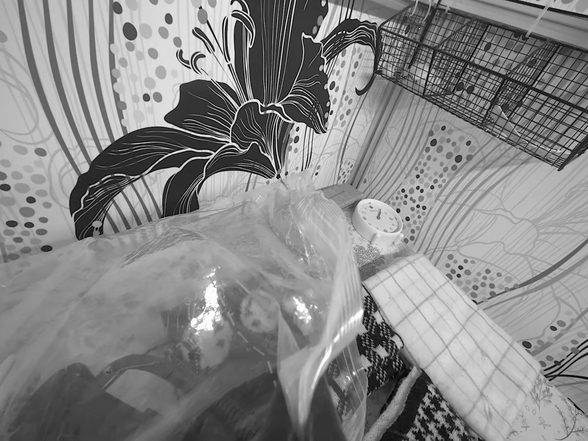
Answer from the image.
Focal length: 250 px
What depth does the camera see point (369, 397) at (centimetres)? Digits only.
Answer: 36.3
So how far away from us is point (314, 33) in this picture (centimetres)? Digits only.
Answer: 43.5
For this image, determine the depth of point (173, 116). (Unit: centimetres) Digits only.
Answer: 38.7
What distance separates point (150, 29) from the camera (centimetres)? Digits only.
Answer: 31.1
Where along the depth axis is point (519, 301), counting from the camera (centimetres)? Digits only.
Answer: 52.8
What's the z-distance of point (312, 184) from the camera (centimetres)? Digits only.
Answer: 68.9
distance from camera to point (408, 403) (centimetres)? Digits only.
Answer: 32.8
